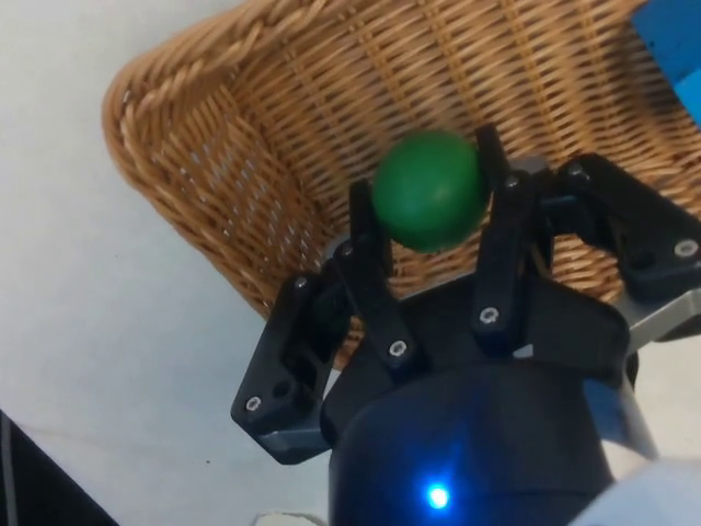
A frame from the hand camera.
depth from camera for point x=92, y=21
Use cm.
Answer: Somewhere near 27.4 cm.
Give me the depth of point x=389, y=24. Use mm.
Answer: I'd say 252 mm.
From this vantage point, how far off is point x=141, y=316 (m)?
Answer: It's 0.400 m away.
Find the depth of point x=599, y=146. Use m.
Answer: Somewhere near 0.287 m.
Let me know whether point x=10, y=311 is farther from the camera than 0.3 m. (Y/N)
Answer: Y.
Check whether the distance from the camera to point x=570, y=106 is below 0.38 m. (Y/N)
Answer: Y.
